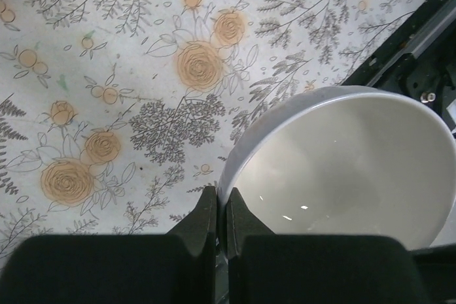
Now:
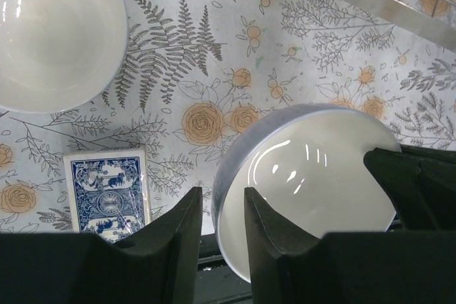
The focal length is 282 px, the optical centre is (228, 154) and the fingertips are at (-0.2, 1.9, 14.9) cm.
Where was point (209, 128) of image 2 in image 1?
[77, 180]
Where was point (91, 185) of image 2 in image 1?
out of view
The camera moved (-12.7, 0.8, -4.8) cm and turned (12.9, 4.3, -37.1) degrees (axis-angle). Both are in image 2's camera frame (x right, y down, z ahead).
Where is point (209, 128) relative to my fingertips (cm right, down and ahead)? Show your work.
Same point in image 1: (77, 180)
Lens distortion: small
Without the rotation = (77, 180) rotated by (-12.9, -4.3, 37.1) degrees = (44, 134)
Parallax in x = 44 - 209 = -165 px
Pixels from centre = 44 - 228 = -184 px
Depth = (focal length · move right - pixels from centre · move ahead) / parallax = (282 · (-12.7) - (-184) · (-4.8)) / (-165) = (-3581.4 - 883.2) / (-165) = -4464.6 / (-165) = 27.1 cm
Right of the camera = (x - centre x) · depth / focal length = (209 - 228) · 27.1 / 282 = -1.8 cm
Down from the camera = (y - centre y) · depth / focal length = (128 - 154) · 27.1 / 282 = -2.5 cm
From the fingertips = (right, down, depth) - fingertips = (-1.8, -2.5, 27.1) - (-0.2, 1.9, 14.9) = (-1.6, -4.4, 12.2) cm
Between the fingers? no
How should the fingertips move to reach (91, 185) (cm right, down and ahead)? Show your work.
Same point in image 1: out of view, so can't triangulate
Depth by eye ≈ 23.6 cm
Right of the camera ≈ -11.6 cm
Down from the camera ≈ 2.7 cm
From the fingertips = (right, down, depth) - fingertips = (-11.6, 2.7, 23.6) - (-0.2, 1.9, 14.9) = (-11.4, 0.8, 8.7) cm
Between the fingers? no
